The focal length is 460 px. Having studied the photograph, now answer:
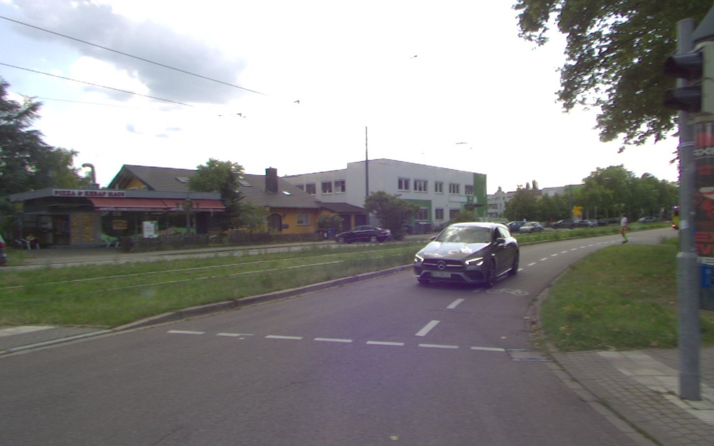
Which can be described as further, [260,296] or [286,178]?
[286,178]

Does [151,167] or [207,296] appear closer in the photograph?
[207,296]

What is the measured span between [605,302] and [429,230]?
50.5 meters

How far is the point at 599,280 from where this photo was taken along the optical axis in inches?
418

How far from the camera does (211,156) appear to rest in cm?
4079

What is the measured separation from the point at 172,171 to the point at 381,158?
24090mm

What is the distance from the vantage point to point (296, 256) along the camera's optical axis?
20.9 metres

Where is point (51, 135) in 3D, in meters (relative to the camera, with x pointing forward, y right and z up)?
(54.06, -34.15, 9.42)

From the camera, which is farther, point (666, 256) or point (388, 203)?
point (388, 203)

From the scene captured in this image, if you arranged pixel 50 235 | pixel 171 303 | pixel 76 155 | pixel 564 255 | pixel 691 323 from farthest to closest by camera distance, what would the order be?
pixel 76 155, pixel 50 235, pixel 564 255, pixel 171 303, pixel 691 323

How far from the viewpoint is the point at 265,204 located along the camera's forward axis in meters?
47.2

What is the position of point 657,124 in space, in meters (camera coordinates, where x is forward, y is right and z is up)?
(21.54, 14.45, 4.57)

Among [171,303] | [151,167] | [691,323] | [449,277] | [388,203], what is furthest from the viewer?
[151,167]

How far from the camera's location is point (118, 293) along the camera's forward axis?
32.7 ft

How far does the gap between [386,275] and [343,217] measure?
1589 inches

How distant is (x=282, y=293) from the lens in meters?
9.37

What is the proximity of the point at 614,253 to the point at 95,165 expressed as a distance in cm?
3467

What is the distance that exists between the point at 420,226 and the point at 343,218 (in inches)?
396

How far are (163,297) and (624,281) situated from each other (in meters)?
9.94

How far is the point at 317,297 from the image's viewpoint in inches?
372

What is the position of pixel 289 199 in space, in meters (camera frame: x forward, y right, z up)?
(51.72, -7.45, 2.54)

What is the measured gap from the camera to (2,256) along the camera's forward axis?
726 inches

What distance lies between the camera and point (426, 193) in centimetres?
6557
